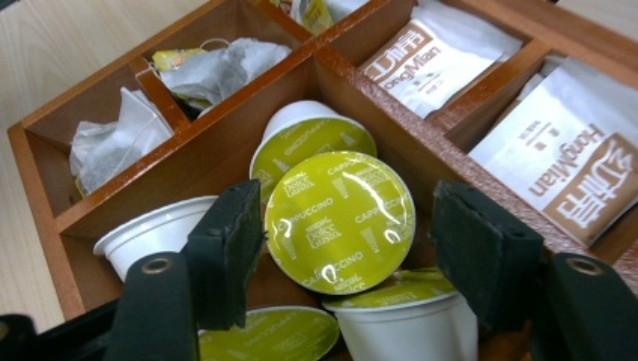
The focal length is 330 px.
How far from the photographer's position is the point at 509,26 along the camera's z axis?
4.94 inches

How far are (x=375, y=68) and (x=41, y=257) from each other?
0.20 m

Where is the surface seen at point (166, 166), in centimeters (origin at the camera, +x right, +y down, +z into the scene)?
(-6.0, -0.5, 12.8)

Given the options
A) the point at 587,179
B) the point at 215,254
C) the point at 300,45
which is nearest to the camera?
the point at 215,254

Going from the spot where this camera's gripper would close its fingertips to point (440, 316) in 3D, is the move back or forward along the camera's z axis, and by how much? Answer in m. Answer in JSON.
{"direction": "back", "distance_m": 0.025}

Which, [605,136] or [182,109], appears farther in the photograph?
[182,109]

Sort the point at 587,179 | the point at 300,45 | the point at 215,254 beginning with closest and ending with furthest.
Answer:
the point at 215,254 → the point at 587,179 → the point at 300,45

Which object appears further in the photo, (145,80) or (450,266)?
(145,80)

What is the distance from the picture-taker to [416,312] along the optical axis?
8.8 cm

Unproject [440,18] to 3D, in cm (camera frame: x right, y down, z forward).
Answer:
(5.5, -7.3, 14.7)

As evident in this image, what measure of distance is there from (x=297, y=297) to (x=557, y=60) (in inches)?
4.89

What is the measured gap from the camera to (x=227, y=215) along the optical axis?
0.08 m

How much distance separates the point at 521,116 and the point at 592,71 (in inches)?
1.01

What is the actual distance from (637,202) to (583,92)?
40mm

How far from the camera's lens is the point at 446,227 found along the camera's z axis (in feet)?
0.27

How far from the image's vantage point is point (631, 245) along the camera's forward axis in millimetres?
87

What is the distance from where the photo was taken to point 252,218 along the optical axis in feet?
0.29

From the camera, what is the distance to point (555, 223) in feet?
0.34

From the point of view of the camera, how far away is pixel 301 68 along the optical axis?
0.14 m

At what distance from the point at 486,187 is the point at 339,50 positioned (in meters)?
0.08

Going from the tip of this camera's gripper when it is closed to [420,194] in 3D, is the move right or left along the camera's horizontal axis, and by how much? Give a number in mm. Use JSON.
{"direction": "right", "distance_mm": 30}

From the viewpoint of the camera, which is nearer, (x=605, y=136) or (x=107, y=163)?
(x=605, y=136)

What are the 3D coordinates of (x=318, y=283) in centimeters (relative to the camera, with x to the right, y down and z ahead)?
(0.0, 3.4, 10.6)

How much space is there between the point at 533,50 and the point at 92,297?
17.8 centimetres

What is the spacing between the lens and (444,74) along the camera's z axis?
0.14 m

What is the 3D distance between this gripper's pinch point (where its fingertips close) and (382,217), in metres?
0.01

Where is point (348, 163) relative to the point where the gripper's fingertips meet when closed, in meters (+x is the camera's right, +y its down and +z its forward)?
(0.002, -0.013, 0.012)
